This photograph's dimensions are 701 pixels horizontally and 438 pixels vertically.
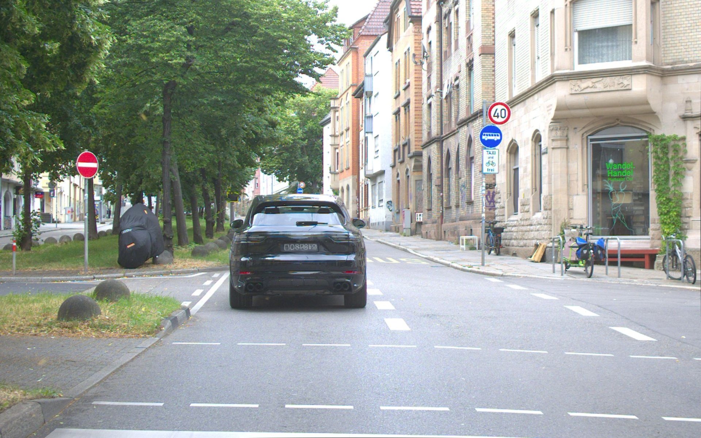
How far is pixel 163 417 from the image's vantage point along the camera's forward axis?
882 cm

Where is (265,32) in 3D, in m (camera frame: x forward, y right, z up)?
(29.43, -1.93, 4.25)

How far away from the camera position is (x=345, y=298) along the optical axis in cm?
1753

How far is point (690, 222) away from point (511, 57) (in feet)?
37.2

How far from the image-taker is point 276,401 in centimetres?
956

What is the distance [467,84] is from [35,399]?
149 ft

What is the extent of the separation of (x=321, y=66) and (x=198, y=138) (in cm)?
958

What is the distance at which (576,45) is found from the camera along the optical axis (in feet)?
106

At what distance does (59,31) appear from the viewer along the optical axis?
44.4ft

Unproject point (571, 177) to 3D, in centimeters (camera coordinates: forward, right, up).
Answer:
(3310, 590, 98)

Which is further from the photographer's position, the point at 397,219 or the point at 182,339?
the point at 397,219

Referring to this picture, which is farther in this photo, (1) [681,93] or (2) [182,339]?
(1) [681,93]

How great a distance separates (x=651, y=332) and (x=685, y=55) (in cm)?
1660

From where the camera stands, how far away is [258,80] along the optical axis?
2985cm

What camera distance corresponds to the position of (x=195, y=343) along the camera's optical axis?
43.8 feet

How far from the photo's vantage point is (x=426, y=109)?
6475cm

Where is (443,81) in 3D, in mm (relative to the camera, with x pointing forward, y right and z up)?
(58191, 4449, 6151)

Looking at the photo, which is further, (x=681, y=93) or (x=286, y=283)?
(x=681, y=93)

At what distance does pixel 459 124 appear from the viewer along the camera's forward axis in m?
54.8

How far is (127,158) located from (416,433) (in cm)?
3567

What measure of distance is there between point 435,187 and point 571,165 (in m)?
28.0

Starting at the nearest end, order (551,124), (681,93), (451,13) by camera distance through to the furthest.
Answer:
(681,93) < (551,124) < (451,13)

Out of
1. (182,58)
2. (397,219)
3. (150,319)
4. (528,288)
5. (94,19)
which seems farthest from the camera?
(397,219)
